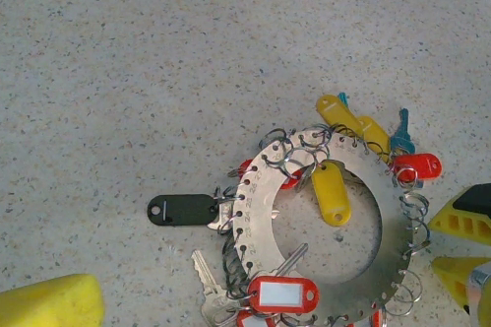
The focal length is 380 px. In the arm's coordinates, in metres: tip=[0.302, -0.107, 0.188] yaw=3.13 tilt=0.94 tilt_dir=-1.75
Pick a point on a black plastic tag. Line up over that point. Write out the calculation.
Black plastic tag: pixel (181, 210)
Spot straight below the gripper: (231, 322)
Offset right in the picture ≈ -0.040 m
Offset up in the picture ≈ 0.072 m
Picture right, in the arm's axes = (cos(yaw), sin(yaw)) = (cos(3.13), sin(3.13)) = (-1.000, 0.012)
Picture up, in the arm's axes = (-sin(yaw), cos(yaw)) = (-0.012, -1.000)
Move = offset right * picture right + offset up * picture up = -0.040 * (-1.000, 0.012) + 0.072 * (-0.012, -1.000) = (0.039, -0.072) m
Goal = tip + move = (0.302, -0.107) + (0.039, -0.072) = (0.341, -0.179) m
Distance to move = sqrt(0.039^2 + (-0.072)^2) = 0.082 m
Already lined up (within 0.02 m)? 0.082 >= 0.02, so no
